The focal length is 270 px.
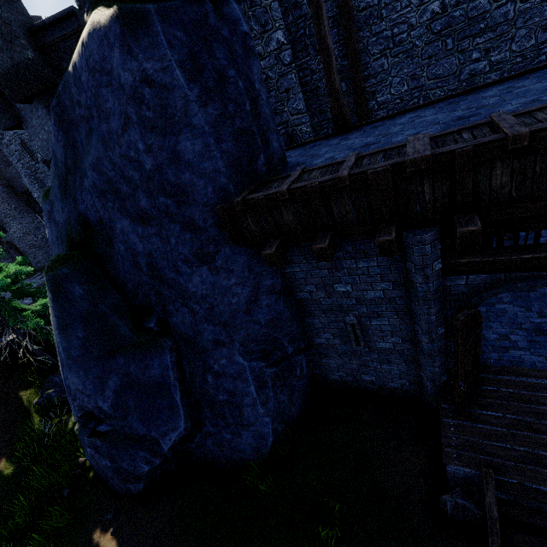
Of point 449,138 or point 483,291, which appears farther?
point 483,291

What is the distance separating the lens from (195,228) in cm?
574

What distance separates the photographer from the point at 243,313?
6.05 meters

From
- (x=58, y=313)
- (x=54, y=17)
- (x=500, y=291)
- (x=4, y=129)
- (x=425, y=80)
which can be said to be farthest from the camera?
(x=4, y=129)

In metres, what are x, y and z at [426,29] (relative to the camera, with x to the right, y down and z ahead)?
(4.31, -6.89, 7.73)

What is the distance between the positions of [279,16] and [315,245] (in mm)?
7600

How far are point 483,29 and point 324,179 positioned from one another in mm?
7659

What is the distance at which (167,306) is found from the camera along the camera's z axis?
21.0ft

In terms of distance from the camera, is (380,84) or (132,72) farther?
(380,84)

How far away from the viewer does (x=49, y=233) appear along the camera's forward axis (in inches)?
326

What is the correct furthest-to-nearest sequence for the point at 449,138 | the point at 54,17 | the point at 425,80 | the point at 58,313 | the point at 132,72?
the point at 425,80
the point at 54,17
the point at 58,313
the point at 132,72
the point at 449,138

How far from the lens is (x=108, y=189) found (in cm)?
628

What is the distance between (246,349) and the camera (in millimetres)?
6355

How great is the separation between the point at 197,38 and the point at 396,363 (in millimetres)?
7853

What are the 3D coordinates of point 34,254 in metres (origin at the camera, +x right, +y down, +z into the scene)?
(-29.94, -2.41, 34.28)

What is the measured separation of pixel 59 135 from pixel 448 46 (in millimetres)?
11015

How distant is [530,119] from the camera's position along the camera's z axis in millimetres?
3410

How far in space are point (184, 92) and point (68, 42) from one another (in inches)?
203

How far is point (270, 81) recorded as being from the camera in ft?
27.8

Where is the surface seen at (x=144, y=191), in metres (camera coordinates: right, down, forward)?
(-2.72, -1.74, 5.75)

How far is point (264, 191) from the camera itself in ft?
16.3

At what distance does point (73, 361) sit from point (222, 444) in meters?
4.15

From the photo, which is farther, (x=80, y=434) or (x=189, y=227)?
(x=80, y=434)
